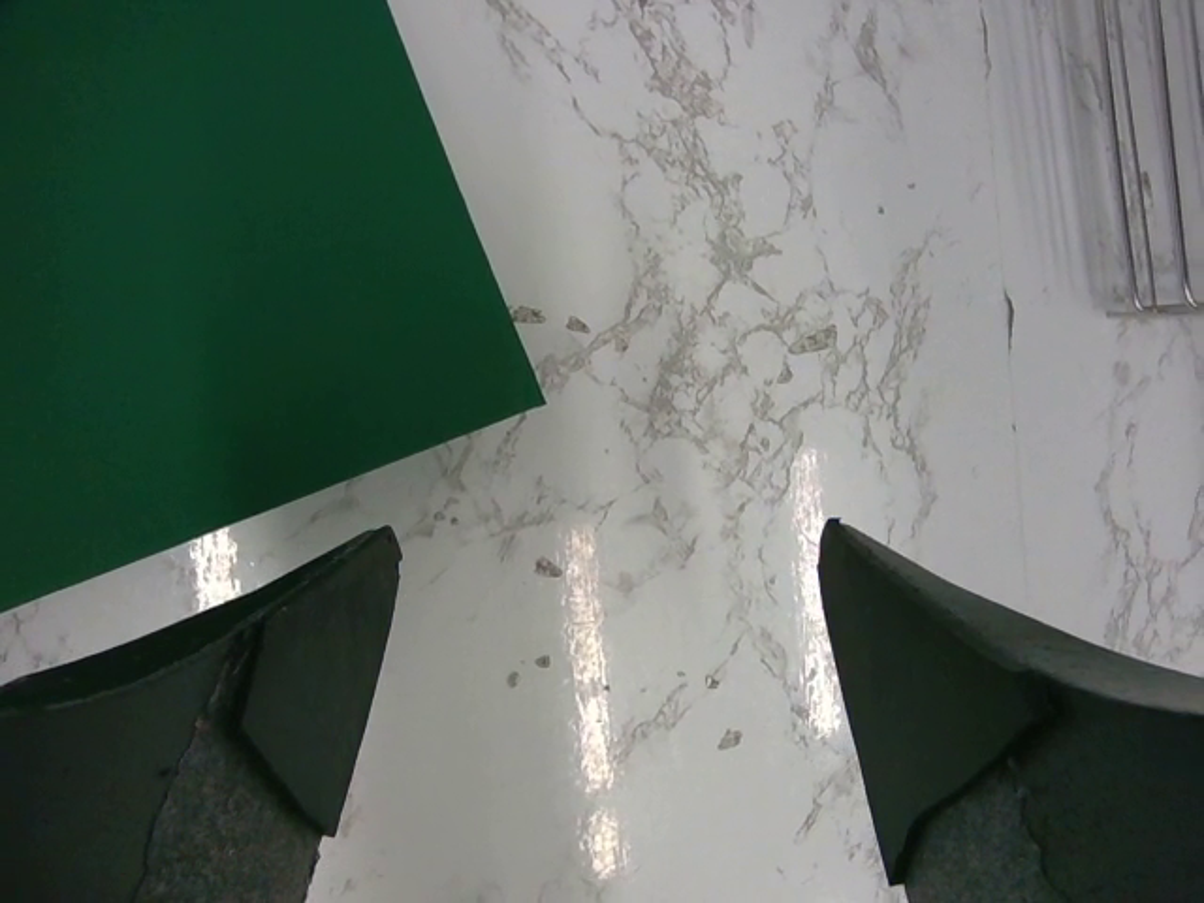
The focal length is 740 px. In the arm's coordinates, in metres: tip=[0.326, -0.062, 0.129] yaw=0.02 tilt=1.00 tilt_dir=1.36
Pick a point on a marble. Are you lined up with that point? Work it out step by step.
Marble: at (755, 215)
Going straight down, the gripper lands at: (493, 533)
Offset right in the picture: about 0.107 m
Offset up in the picture: about 0.129 m
Picture right, in the arm's axes = (cos(yaw), sin(yaw)) = (cos(0.02), sin(0.02)) = (1.000, 0.020)
Picture up, in the arm's axes = (-sin(yaw), cos(yaw)) = (-0.020, 1.000)
Move = offset right * picture right + offset up * picture up = 0.107 * (1.000, 0.020) + 0.129 * (-0.020, 1.000) = (0.104, 0.131) m
Goal = tip + move = (0.326, -0.062) + (0.104, 0.131) = (0.430, 0.069) m
Distance to move = sqrt(0.104^2 + 0.131^2) = 0.167 m
Lined up (within 0.02 m)? 0.167 >= 0.02, so no
